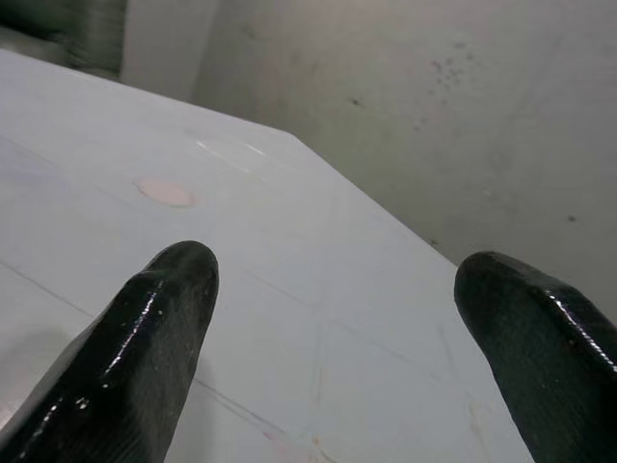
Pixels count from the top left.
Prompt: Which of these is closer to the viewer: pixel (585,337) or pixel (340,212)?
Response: pixel (585,337)

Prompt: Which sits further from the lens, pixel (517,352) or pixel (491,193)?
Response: pixel (491,193)

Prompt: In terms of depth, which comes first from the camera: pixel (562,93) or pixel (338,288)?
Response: pixel (338,288)

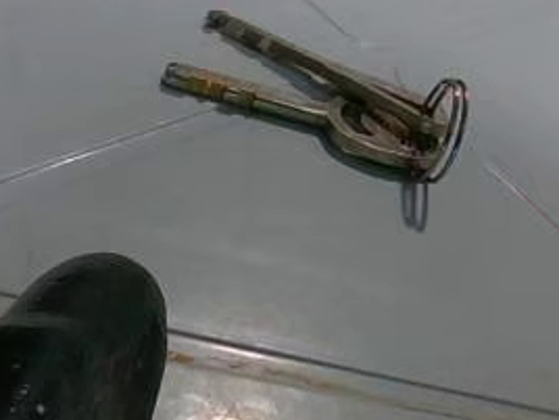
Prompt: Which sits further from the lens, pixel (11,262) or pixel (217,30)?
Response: pixel (217,30)

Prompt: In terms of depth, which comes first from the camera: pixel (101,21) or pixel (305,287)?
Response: pixel (305,287)

